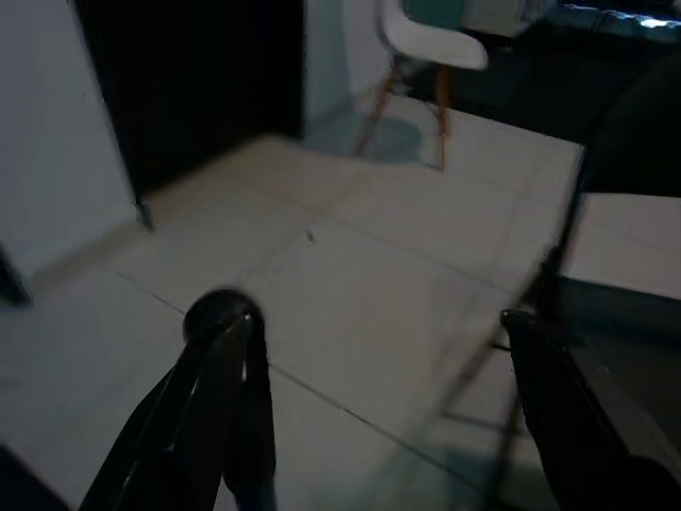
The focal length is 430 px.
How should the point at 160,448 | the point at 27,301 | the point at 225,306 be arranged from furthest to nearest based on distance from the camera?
the point at 27,301, the point at 225,306, the point at 160,448

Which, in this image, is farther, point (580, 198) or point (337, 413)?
point (337, 413)

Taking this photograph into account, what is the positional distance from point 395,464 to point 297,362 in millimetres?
297

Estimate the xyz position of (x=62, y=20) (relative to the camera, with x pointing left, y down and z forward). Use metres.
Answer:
(0.583, -0.499, 0.915)

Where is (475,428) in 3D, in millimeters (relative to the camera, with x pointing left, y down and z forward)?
(-279, 351, 879)

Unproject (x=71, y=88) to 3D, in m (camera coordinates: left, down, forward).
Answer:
(0.601, -0.378, 0.976)

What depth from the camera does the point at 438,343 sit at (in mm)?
1021

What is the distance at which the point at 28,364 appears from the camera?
37.65 inches

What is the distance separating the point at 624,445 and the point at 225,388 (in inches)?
2.80

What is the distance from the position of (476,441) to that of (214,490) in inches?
35.39

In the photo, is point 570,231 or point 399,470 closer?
point 570,231

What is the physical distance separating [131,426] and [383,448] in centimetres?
86.4

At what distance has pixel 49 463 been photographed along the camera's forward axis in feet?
2.688

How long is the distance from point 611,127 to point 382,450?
0.675m

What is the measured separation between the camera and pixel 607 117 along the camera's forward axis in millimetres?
537

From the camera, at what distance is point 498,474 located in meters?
0.823

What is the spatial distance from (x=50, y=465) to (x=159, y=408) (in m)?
0.973

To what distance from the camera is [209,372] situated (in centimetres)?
8.2

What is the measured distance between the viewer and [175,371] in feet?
0.263

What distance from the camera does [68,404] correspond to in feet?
2.938

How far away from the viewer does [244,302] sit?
103mm

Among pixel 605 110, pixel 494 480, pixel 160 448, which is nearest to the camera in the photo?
pixel 160 448

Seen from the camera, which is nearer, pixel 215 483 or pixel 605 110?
pixel 215 483
